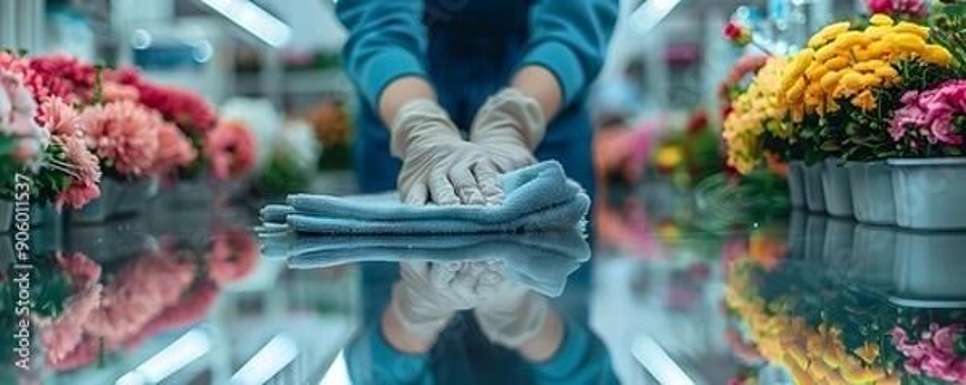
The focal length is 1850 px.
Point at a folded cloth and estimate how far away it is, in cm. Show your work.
Pixel: (393, 216)
Endpoints: (258, 229), (590, 200)
Size in the image = sqrt((590 - 258)^2 + (229 - 200)^2) = 333 px
Actual size ≈ 32.0 cm
Depth = focal length * actual size / size in the image = 1850 * 32.0 / 333 = 177.8 cm
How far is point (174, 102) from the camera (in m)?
2.497
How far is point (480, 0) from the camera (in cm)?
226.5
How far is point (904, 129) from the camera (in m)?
1.791
